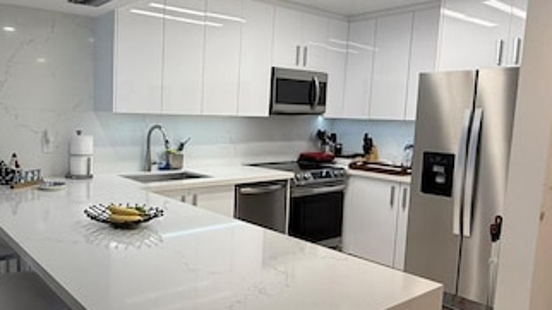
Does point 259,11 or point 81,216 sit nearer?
point 81,216

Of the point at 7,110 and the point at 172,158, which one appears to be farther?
the point at 172,158

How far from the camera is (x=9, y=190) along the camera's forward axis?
2431 mm

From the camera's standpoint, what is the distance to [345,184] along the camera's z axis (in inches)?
170

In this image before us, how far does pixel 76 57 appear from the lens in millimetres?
3059

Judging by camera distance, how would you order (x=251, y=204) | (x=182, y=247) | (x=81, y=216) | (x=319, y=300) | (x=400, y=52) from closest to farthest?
(x=319, y=300), (x=182, y=247), (x=81, y=216), (x=251, y=204), (x=400, y=52)

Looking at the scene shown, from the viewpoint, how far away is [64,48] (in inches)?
118

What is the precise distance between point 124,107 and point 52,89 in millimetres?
531

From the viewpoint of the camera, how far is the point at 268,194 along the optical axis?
372cm

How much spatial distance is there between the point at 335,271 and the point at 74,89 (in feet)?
7.87

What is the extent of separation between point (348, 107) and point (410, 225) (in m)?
2.13

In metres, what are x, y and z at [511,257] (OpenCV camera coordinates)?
(1.01, 0.46, 2.27)

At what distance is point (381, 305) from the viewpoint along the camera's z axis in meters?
1.34

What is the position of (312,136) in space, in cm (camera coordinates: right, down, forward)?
(35, -21, 518)

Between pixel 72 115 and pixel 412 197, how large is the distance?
7.68ft

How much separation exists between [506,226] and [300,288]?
1286 millimetres

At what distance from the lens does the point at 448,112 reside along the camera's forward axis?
8.80ft

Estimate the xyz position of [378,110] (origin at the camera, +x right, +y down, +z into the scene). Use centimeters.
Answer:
(90, -42, 455)

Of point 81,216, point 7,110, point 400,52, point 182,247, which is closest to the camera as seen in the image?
point 182,247

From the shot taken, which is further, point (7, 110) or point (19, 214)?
point (7, 110)

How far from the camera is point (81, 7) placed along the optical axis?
111 inches

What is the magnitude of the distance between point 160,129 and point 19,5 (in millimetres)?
1491

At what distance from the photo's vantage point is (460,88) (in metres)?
2.62
